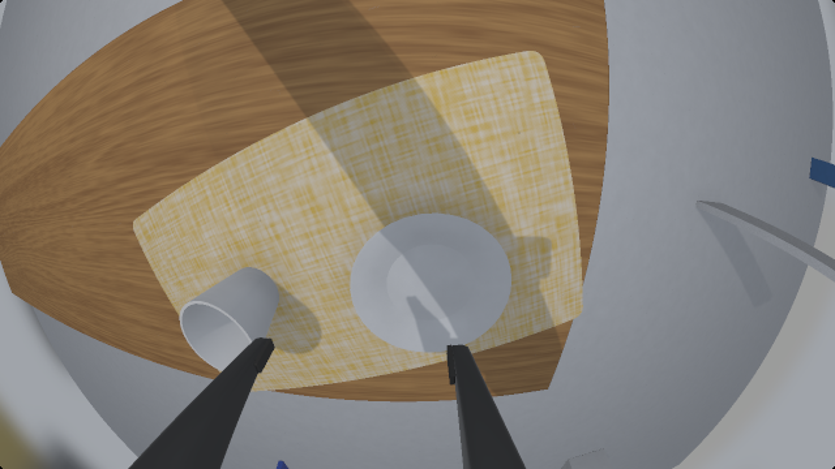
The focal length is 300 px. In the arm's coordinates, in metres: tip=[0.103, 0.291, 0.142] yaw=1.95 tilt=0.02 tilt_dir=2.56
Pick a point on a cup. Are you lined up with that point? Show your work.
Cup: at (238, 301)
Going straight down, the gripper lands at: (386, 219)
Offset right in the image ≈ -0.131 m
Offset up in the image ≈ -0.050 m
Image right, in the arm's axes = (cos(yaw), sin(yaw)) = (cos(1.95), sin(1.95)) = (-0.370, 0.929)
Image up, in the arm's axes = (-sin(yaw), cos(yaw)) = (-0.929, -0.370)
Move = offset right × image right + offset up × image up = -0.131 × (-0.370, 0.929) + (-0.050) × (-0.929, -0.370) = (0.095, -0.103) m
Target = tip + move = (0.103, 0.291) + (0.095, -0.103) = (0.198, 0.188) m
Length of the move = √(0.095² + (-0.103)²) = 0.140 m
Lined up (within 0.02 m)? 0.140 ≥ 0.02, so no
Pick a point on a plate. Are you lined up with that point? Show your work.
Plate: at (431, 282)
Going straight down, the gripper lands at: (386, 219)
Offset right in the image ≈ 0.041 m
Offset up in the image ≈ -0.065 m
Image right, in the arm's axes = (cos(yaw), sin(yaw)) = (cos(1.95), sin(1.95)) = (-0.370, 0.929)
Image up, in the arm's axes = (-sin(yaw), cos(yaw)) = (-0.929, -0.370)
Move = offset right × image right + offset up × image up = 0.041 × (-0.370, 0.929) + (-0.065) × (-0.929, -0.370) = (0.045, 0.062) m
Target = tip + move = (0.103, 0.291) + (0.045, 0.062) = (0.148, 0.353) m
Length of the move = √(0.045² + 0.062²) = 0.077 m
Lined up (within 0.02 m)? 0.077 ≥ 0.02, so no
